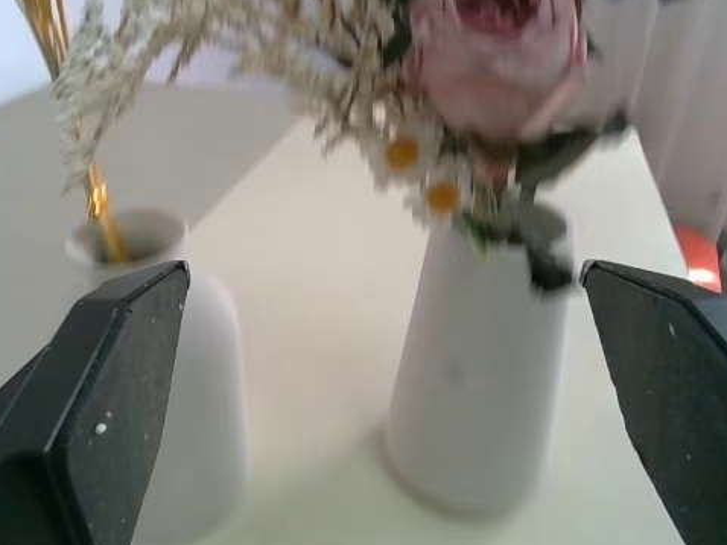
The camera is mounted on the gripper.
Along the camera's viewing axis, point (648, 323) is 86 mm out.
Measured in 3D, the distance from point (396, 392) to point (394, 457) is 36 mm.
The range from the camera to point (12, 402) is 62 mm.
